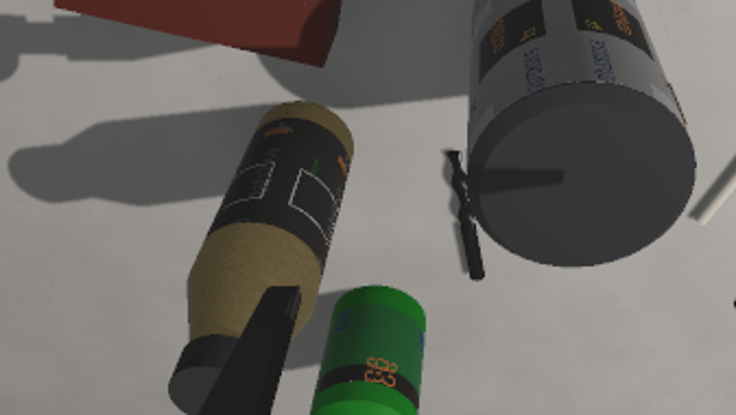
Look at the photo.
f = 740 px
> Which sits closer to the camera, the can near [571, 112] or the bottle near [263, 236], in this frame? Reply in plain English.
The can is the nearer one.
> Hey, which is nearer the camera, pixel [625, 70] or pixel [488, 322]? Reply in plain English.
Pixel [625, 70], by the look of it.
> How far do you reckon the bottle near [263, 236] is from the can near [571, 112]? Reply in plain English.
Just about 12.5 cm.
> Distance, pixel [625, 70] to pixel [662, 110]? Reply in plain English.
roughly 1.5 cm
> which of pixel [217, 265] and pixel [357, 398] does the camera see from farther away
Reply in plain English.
The farther one is pixel [357, 398].
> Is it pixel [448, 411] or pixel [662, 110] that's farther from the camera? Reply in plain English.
Pixel [448, 411] is deeper.
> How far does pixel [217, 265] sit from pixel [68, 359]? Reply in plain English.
I get 26.7 cm.
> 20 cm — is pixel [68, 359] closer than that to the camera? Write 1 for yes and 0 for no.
0
